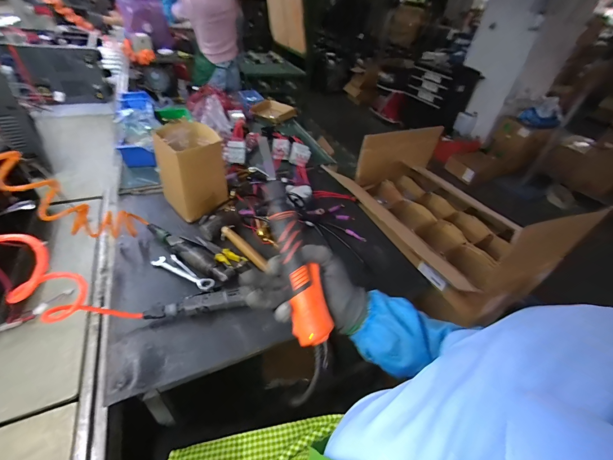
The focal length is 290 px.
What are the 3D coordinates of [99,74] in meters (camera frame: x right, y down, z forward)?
(-1.089, -0.815, 1.511)

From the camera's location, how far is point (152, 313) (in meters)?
0.569

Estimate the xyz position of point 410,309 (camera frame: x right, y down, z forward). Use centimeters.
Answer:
(14.8, 11.3, 40.8)

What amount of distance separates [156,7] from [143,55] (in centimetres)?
64.6

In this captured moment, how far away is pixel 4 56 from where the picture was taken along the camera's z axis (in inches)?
46.75

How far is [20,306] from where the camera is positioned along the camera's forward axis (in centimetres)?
56.6

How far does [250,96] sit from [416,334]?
5.197ft

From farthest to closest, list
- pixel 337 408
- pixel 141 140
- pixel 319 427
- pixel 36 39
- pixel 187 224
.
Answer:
pixel 36 39, pixel 337 408, pixel 141 140, pixel 187 224, pixel 319 427

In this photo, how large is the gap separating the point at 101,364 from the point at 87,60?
4.876 ft

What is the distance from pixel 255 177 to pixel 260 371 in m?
0.717

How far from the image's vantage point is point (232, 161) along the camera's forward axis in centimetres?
104.1

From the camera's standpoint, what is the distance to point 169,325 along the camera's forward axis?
572 millimetres

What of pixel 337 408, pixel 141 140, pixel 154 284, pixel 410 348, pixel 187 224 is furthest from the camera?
pixel 337 408

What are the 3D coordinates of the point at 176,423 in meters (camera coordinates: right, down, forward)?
(-0.277, 0.414, 0.615)

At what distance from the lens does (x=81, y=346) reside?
1.793 feet

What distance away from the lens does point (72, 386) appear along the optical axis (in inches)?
19.44

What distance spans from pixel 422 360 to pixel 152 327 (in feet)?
1.642

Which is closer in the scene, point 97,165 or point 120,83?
point 97,165

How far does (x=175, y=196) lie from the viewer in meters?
0.823

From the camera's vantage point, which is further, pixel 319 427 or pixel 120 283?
pixel 120 283

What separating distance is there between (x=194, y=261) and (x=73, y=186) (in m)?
0.573

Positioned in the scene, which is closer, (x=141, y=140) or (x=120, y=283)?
(x=120, y=283)

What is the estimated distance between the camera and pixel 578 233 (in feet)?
2.906
